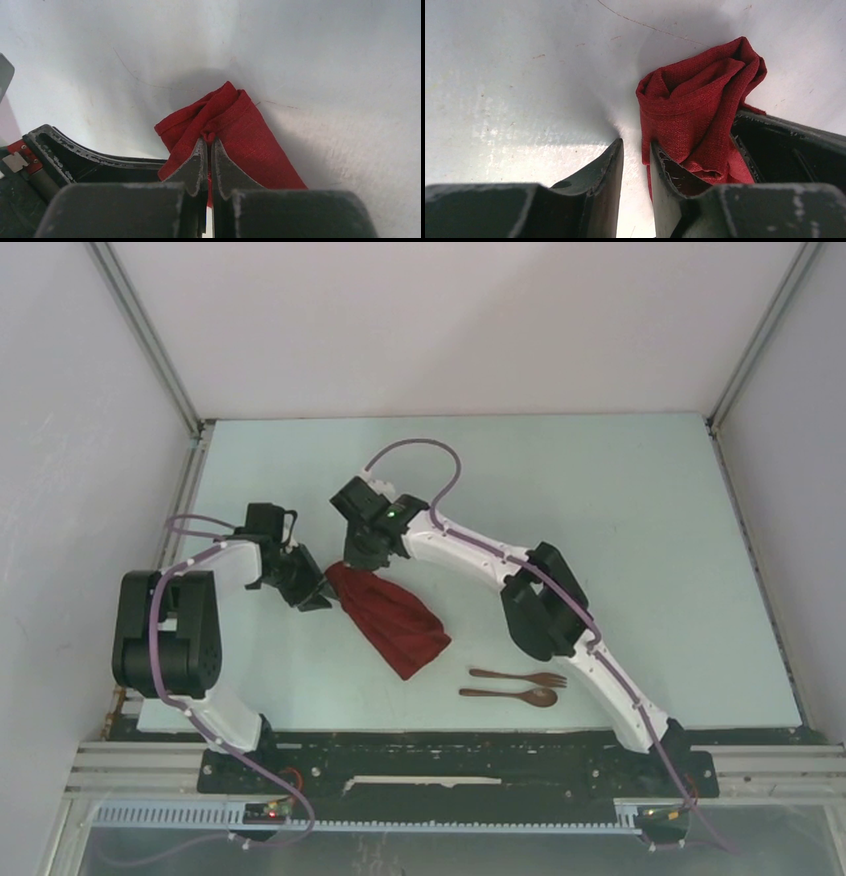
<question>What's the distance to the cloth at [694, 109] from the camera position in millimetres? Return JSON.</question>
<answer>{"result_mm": 112}</answer>
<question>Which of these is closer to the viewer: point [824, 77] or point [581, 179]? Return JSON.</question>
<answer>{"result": "point [581, 179]"}</answer>
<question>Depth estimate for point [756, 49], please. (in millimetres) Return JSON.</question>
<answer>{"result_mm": 154}</answer>
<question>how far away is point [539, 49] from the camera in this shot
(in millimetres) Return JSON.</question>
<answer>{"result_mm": 87}</answer>
